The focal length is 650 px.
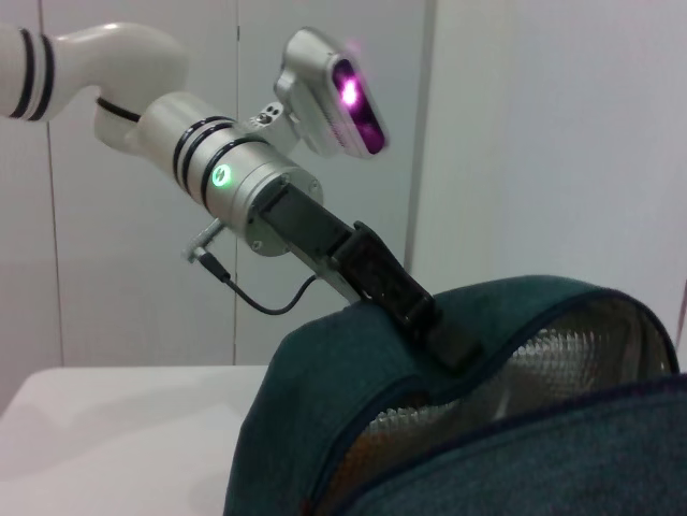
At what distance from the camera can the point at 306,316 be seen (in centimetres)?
140.8

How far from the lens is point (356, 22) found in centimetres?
120.3

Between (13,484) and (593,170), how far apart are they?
0.609 metres

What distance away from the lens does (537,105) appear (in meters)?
0.802

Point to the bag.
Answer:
(355, 410)

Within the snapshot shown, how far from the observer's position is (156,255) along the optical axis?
4.434 feet

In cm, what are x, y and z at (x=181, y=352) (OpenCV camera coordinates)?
(-36.7, 20.1, 141.9)

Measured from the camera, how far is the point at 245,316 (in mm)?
1396

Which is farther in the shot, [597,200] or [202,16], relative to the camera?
[202,16]

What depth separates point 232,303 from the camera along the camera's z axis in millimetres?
1384

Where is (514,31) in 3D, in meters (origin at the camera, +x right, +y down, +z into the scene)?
(0.212, -0.295, 0.849)

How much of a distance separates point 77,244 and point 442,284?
0.750 m

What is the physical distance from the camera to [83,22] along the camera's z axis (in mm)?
1185

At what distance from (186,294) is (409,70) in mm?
646

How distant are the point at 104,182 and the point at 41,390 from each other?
745mm

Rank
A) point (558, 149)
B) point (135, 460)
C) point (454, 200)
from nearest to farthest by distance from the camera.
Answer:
point (135, 460)
point (558, 149)
point (454, 200)

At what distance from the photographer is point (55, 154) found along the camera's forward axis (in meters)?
1.282
